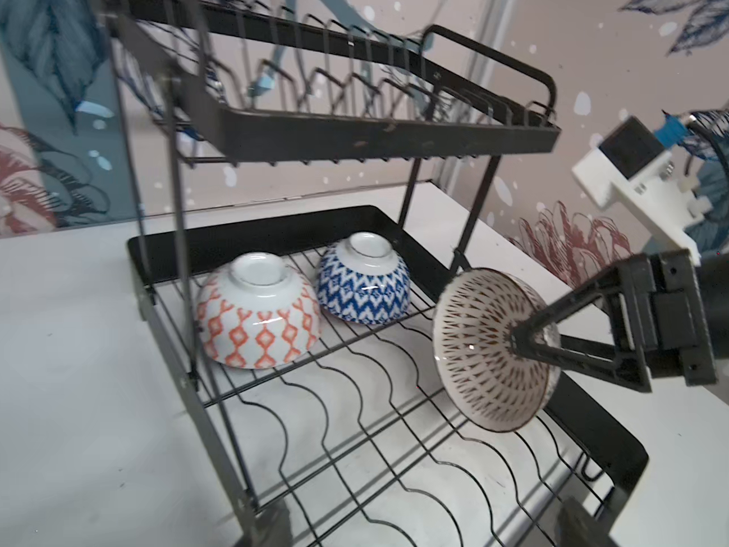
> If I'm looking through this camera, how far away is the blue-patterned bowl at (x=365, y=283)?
Somewhere near 38.7 cm.
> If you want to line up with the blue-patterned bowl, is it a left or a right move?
From what I can see, left.
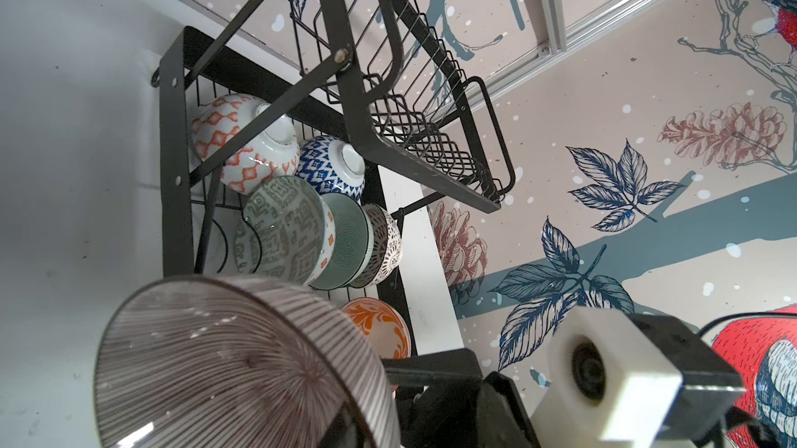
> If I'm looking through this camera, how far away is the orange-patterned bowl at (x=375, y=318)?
Somewhere near 40.1 cm.
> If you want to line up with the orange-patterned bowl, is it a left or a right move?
From what I can see, left.
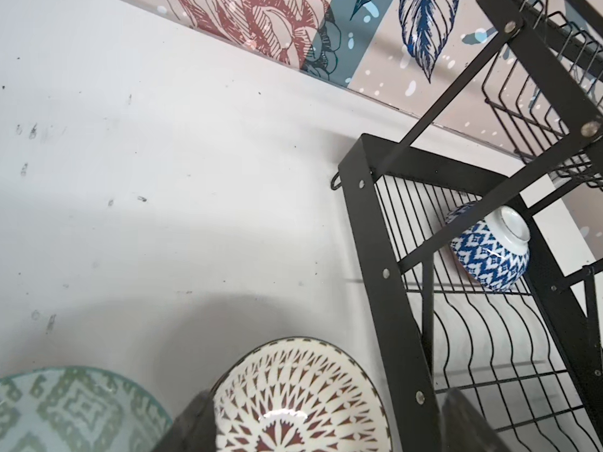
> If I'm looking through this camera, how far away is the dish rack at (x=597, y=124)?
Somewhere near 20.2 cm.
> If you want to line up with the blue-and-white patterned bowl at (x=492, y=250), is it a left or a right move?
From what I can see, right.
